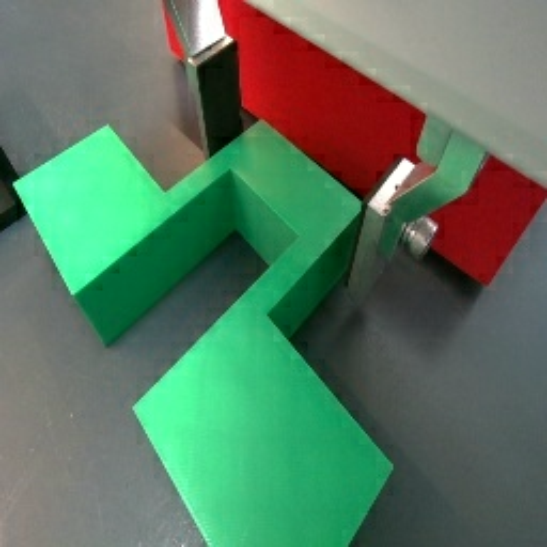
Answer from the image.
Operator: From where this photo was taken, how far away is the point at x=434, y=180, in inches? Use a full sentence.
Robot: From the lens, the point at x=434, y=180 is about 4 in away.
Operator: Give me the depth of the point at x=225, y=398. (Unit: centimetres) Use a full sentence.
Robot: Measured from the camera, the point at x=225, y=398 is 10 cm away.
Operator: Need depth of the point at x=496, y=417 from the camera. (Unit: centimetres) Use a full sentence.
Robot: Measured from the camera, the point at x=496, y=417 is 12 cm away.
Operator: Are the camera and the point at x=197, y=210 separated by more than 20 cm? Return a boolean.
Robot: False
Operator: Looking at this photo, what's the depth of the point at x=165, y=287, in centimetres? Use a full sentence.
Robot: From the viewpoint of this photo, the point at x=165, y=287 is 15 cm away.
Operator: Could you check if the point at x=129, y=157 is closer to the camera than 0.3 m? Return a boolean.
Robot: True
